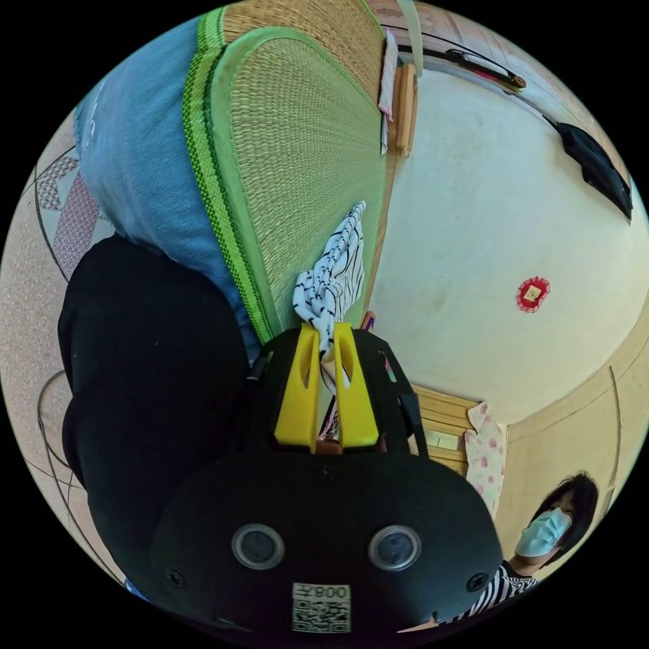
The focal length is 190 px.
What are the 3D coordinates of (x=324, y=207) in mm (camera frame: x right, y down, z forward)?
(-4, -161, 219)

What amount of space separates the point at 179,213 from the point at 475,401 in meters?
3.065

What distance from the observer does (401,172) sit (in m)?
0.745

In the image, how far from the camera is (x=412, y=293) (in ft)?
4.298

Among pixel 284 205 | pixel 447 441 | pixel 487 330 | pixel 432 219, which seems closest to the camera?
pixel 284 205

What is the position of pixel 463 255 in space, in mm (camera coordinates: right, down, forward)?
(829, -460, 939)

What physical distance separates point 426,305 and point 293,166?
1.429m

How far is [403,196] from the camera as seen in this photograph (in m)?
0.844

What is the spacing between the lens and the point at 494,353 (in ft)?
4.495

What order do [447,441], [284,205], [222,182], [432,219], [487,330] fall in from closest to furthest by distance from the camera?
[222,182], [284,205], [432,219], [487,330], [447,441]

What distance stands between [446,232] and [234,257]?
3.926 ft

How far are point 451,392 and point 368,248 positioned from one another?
2.280m

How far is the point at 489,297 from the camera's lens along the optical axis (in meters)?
1.038

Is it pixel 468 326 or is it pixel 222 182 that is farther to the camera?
pixel 468 326

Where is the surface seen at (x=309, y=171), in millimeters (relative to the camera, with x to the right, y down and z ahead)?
(-18, -163, 155)

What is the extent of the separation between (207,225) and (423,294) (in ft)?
4.668

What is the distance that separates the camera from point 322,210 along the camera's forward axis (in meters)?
0.217

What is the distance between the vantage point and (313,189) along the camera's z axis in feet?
0.576

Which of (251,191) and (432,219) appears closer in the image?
(251,191)

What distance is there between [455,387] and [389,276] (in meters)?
1.701

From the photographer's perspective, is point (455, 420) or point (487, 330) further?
point (455, 420)

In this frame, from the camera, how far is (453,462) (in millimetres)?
1595

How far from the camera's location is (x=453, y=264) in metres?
1.012
